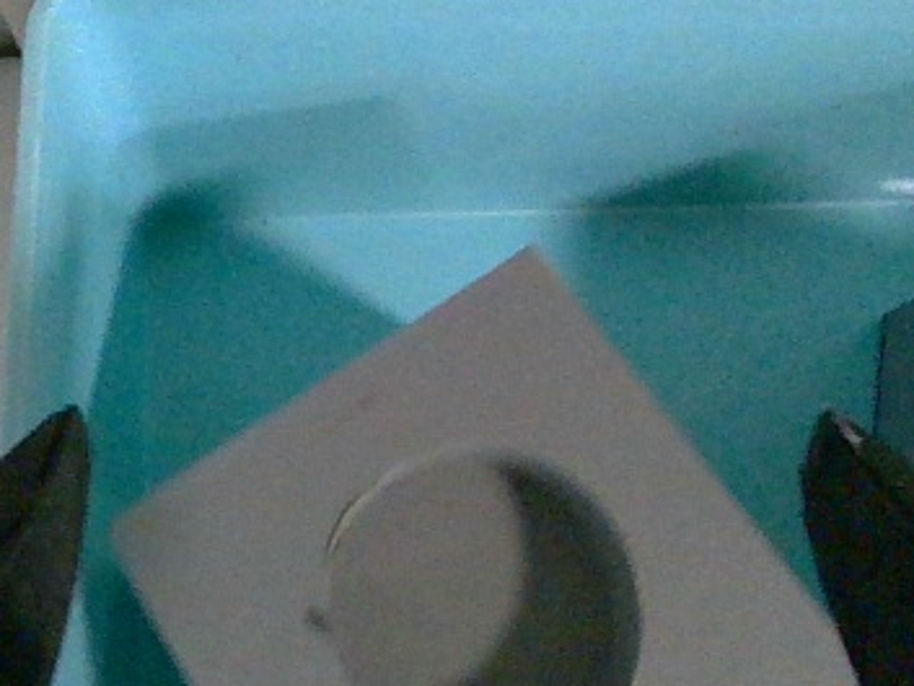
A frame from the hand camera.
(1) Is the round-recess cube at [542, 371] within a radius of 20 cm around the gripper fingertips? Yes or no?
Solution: yes
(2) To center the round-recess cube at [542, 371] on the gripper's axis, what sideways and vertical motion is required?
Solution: 2.9 cm to the right / 4.7 cm down
